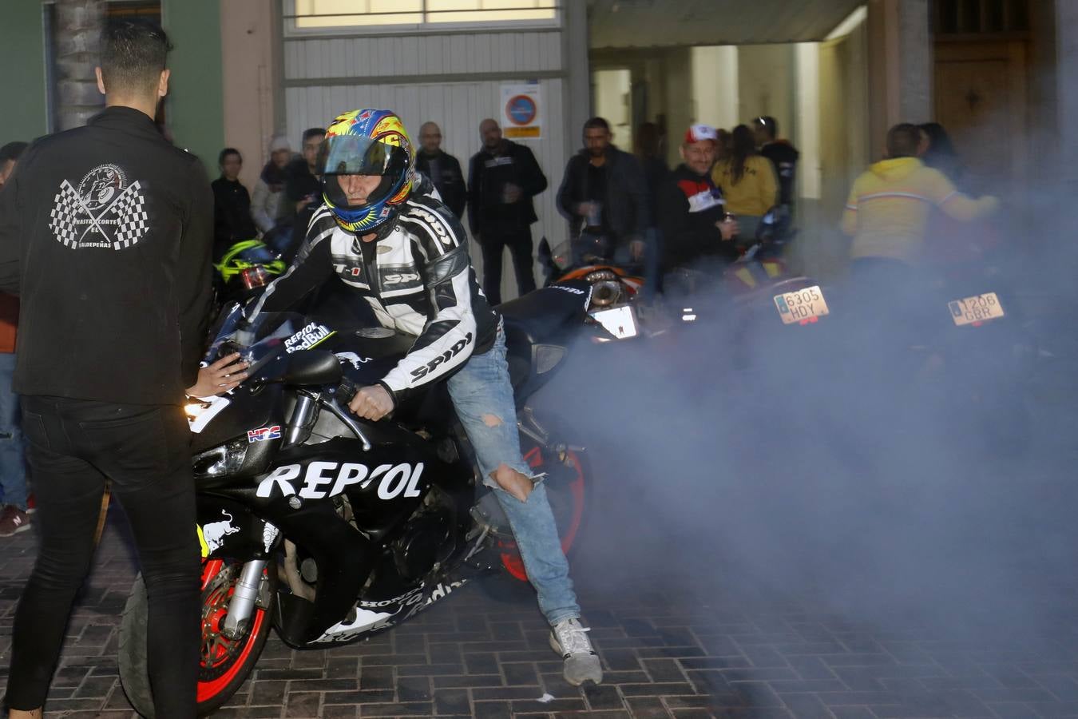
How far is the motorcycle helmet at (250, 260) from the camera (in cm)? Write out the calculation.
Edge pixels: (214, 266), (281, 254)
Real size ≈ 27.1 cm
Size in pixels = √((281 - 214)² + (266 - 254)²) = 68 px
Focal length ≈ 1300 px
Depth = focal length · real size / size in pixels = 1300 · 27.1 / 68 = 518.1 cm
